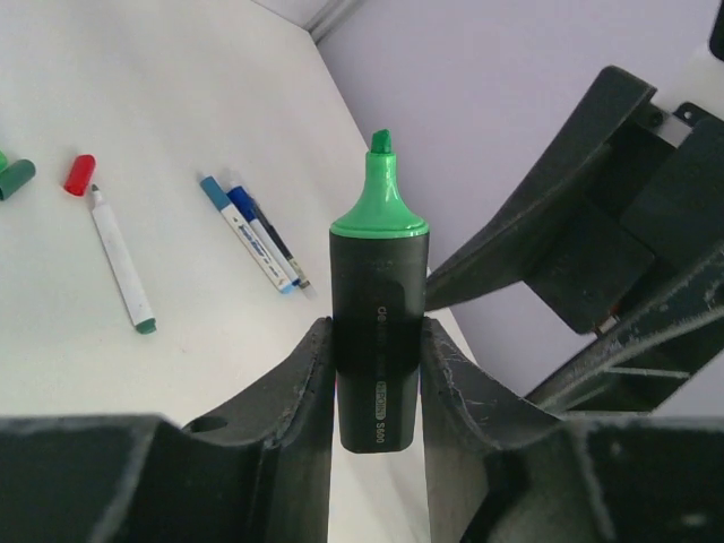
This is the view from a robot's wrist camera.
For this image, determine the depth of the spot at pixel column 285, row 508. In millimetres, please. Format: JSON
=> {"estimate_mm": 63}
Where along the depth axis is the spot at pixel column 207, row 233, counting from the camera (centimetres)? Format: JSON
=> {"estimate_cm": 41}
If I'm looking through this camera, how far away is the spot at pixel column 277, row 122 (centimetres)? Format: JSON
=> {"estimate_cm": 58}
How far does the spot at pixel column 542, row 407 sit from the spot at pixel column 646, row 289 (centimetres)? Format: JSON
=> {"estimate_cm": 9}
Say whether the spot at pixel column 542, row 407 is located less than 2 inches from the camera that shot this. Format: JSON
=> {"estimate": false}
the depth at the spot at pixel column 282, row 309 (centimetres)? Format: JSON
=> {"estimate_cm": 43}
